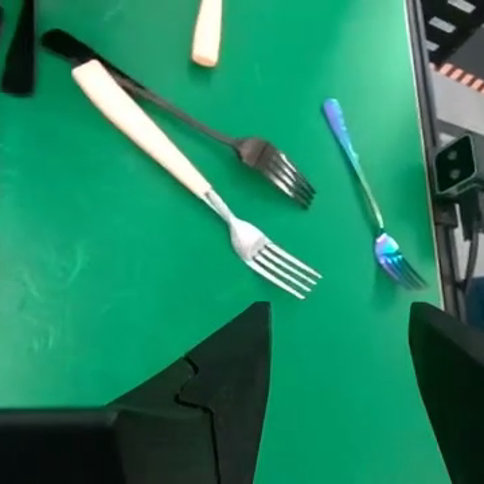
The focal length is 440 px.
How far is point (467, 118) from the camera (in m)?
1.988
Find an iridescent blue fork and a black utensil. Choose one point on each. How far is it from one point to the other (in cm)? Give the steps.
Iridescent blue fork: pixel (399, 269), depth ≈ 33.4 cm
Black utensil: pixel (257, 149), depth ≈ 30.4 cm
Difference across the image ≈ 13.6 cm
Depth difference = 33.4 - 30.4 = 3.0 cm
Straight-line distance = sqrt(difference across the image^2 + depth difference^2) = sqrt(13.6^2 + 3.0^2) = 13.9 cm
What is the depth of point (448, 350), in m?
0.083
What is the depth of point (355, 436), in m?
0.272
